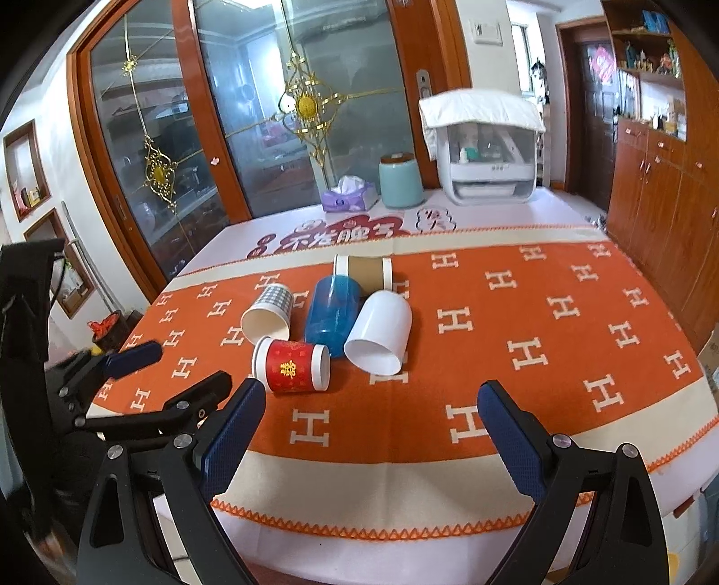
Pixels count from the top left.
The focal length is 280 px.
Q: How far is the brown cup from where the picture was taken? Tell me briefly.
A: Around 15.8 inches.
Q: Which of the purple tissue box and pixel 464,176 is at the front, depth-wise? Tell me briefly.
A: Pixel 464,176.
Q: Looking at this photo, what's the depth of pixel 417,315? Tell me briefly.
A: Looks like 15.4 inches.
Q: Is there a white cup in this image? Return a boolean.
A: true
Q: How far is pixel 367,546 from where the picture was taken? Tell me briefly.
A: It's about 7.1 inches away.
